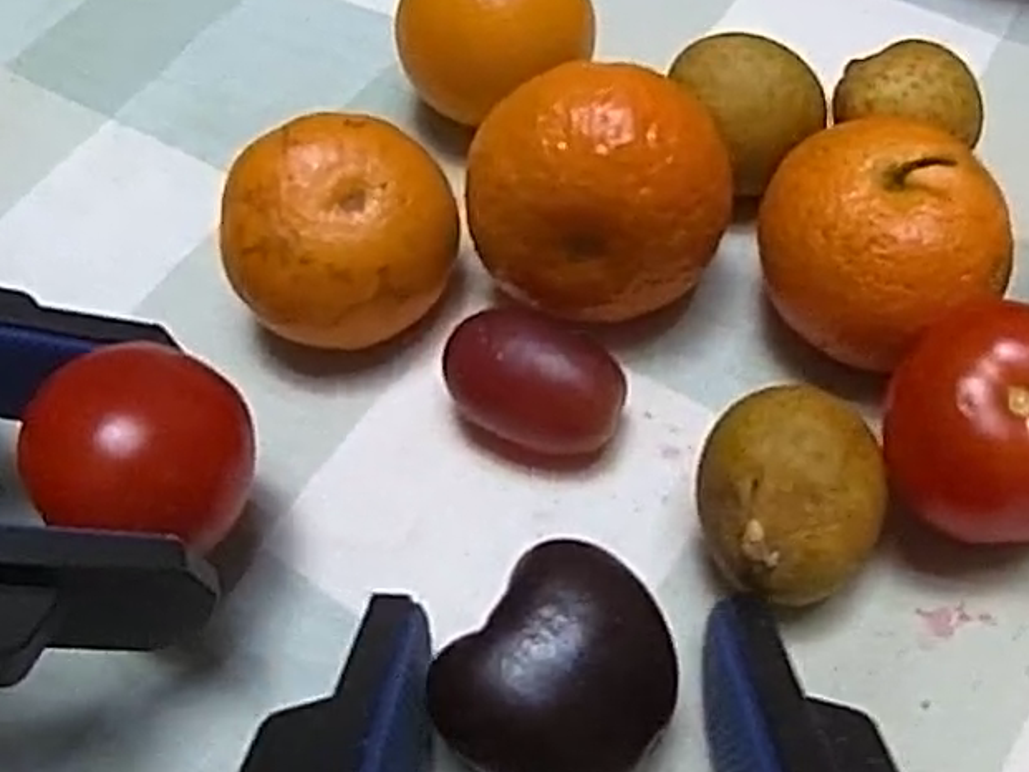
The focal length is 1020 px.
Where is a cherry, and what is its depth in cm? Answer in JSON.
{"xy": [554, 694], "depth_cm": 10.8}
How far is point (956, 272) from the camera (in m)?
0.128
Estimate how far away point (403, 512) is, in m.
0.145
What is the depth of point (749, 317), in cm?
15.7
